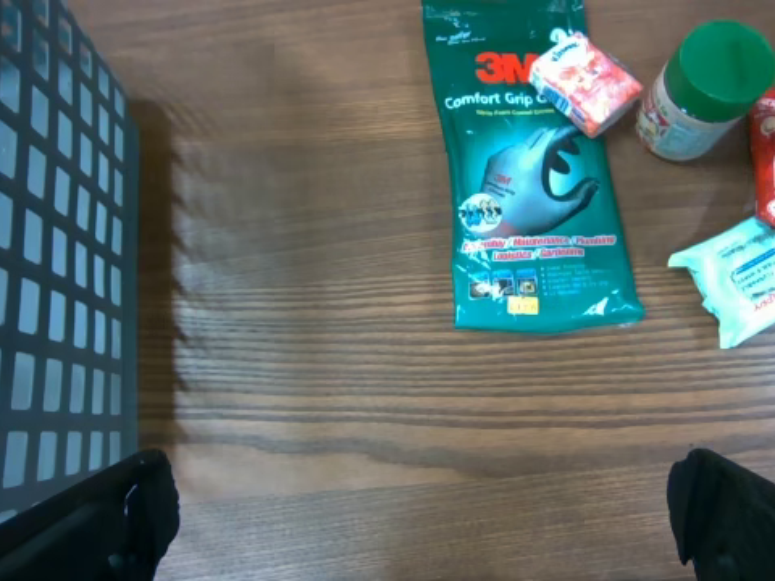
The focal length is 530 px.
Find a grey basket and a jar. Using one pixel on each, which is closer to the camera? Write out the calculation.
Grey basket: pixel (26, 136), depth ≈ 26.5 cm
Jar: pixel (717, 73), depth ≈ 34.6 cm
Comparison: 26.5 < 34.6
Closer: grey basket
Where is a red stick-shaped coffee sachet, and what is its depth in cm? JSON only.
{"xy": [769, 115], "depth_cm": 41.4}
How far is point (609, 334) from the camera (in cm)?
39.0
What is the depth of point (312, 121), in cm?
43.7
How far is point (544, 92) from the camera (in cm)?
40.8
